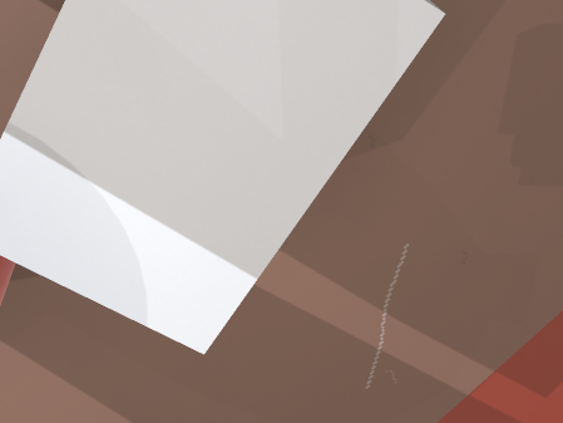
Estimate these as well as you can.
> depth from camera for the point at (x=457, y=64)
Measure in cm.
16.4cm
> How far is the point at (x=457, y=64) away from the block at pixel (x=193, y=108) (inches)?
3.2in
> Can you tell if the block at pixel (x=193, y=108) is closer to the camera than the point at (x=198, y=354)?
yep
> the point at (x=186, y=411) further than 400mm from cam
nope
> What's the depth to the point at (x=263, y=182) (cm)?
11.0cm
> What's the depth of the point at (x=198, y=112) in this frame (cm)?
10.5cm
